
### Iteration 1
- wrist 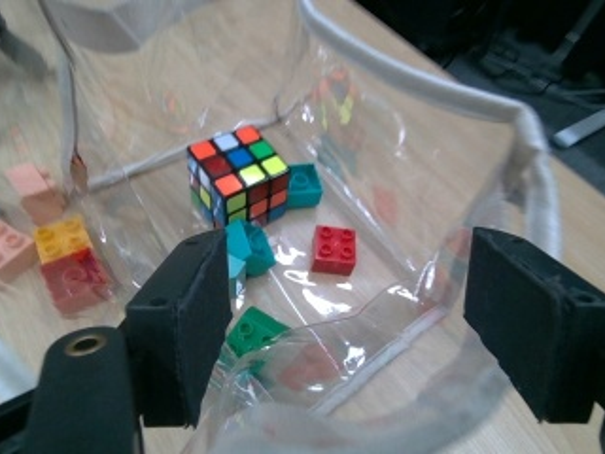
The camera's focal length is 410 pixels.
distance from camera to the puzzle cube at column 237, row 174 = 29 cm
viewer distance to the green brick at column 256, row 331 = 26 cm

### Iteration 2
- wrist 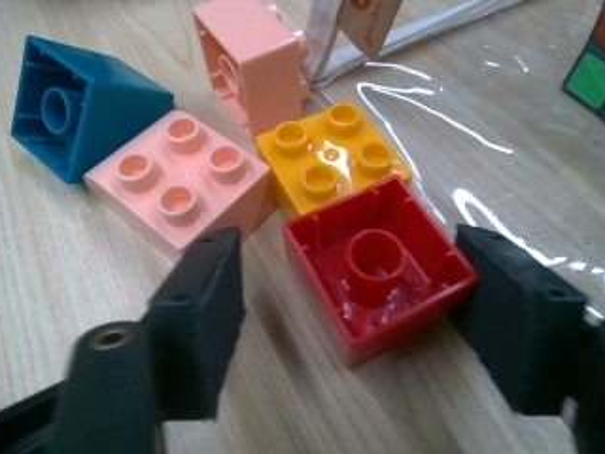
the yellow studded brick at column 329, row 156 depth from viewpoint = 11 cm
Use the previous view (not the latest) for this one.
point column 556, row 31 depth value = 189 cm
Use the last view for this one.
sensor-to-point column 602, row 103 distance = 13 cm
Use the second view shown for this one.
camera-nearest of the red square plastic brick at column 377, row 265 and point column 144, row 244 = the red square plastic brick at column 377, row 265
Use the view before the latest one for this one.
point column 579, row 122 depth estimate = 160 cm
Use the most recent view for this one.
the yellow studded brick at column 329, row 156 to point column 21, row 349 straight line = 9 cm
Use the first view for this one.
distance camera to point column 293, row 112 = 42 cm
